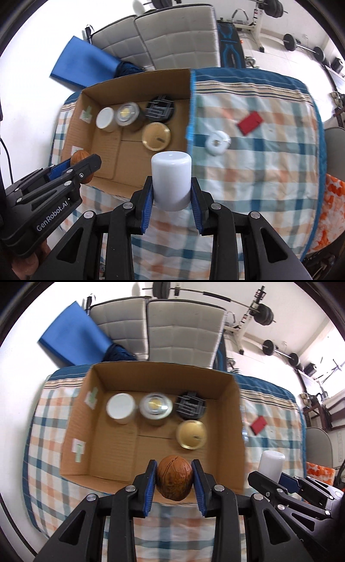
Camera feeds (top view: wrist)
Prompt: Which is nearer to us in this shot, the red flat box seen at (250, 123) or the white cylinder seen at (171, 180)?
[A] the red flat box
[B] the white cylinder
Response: [B]

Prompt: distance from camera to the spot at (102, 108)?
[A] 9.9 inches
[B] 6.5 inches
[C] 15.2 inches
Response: [C]

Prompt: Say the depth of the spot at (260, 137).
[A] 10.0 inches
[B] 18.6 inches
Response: [A]

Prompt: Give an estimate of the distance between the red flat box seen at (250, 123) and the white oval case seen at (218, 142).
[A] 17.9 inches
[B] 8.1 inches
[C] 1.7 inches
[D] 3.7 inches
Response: [D]

